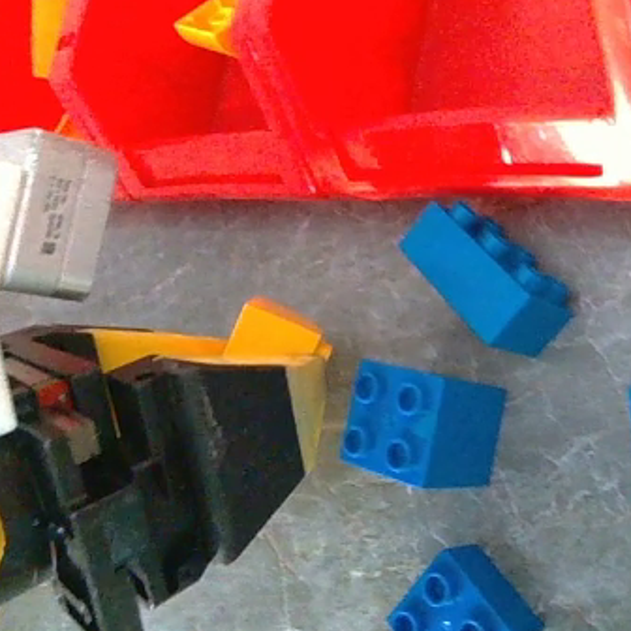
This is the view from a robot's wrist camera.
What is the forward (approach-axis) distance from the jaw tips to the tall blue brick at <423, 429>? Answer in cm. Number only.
9.7
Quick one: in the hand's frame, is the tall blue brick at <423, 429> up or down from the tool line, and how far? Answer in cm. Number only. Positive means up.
-6.3
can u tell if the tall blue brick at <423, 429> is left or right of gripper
right
